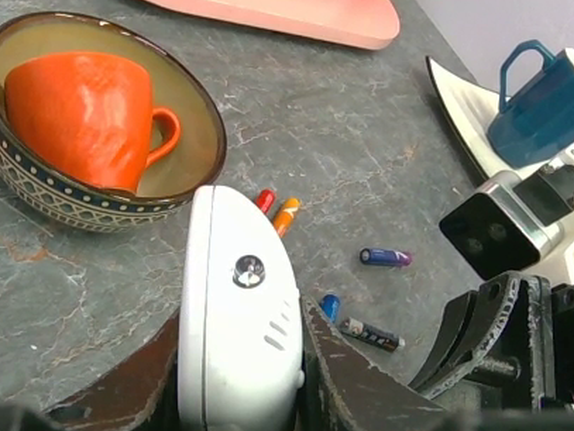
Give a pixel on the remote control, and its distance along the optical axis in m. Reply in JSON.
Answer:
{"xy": [239, 366], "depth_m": 0.080}

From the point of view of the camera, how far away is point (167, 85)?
11.27 inches

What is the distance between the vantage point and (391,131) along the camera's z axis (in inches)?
20.43

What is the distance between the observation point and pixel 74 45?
0.264 meters

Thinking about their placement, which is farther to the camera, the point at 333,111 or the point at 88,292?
the point at 333,111

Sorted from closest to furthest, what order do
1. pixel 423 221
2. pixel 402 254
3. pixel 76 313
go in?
1. pixel 76 313
2. pixel 402 254
3. pixel 423 221

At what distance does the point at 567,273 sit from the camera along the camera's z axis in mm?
228

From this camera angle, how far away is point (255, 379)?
81 mm

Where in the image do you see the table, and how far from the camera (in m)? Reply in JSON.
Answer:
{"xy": [13, 282], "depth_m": 0.231}

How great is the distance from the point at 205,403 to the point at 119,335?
0.179 m

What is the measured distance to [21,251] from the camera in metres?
0.242

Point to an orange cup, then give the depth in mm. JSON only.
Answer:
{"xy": [89, 111], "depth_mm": 227}

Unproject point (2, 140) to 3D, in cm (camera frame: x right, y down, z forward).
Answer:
(-10.8, -2.8, 20.4)

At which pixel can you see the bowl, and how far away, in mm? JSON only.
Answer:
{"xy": [13, 147], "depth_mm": 202}

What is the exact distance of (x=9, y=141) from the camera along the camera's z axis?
7.92 inches

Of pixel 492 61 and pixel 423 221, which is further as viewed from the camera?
pixel 492 61

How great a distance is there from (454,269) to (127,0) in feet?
1.049

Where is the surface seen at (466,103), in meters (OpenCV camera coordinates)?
(0.203, -0.126, 0.642)

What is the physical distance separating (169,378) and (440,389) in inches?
5.29

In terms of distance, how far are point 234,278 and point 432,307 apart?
33.3 cm

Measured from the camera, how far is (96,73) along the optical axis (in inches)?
8.97
